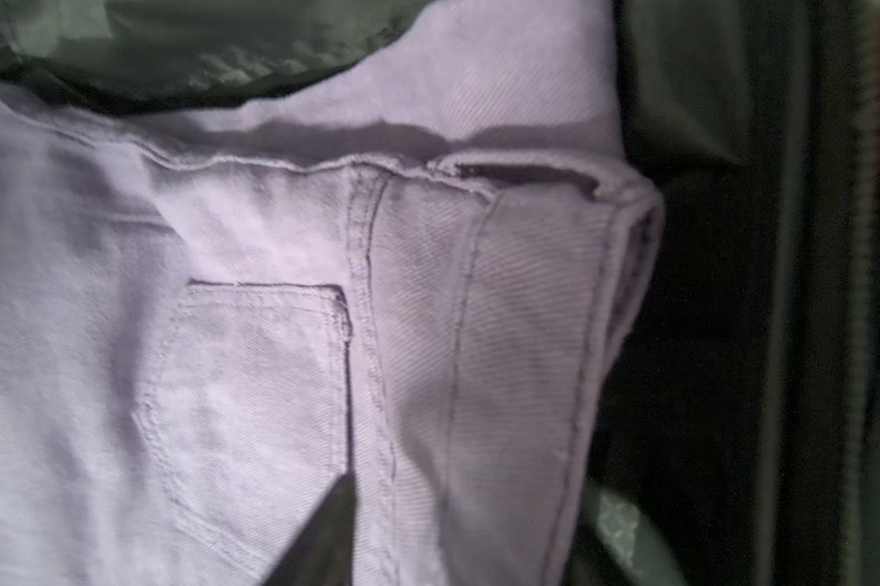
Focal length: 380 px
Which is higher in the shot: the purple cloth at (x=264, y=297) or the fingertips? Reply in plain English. The purple cloth at (x=264, y=297) is higher in the shot.
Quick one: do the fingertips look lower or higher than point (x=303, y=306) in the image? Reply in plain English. The fingertips are lower in the image.
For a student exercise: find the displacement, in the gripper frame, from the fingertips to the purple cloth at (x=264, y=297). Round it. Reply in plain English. To get to the purple cloth at (x=264, y=297): 0.07 meters to the left, 0.02 meters up and 0.07 meters forward.
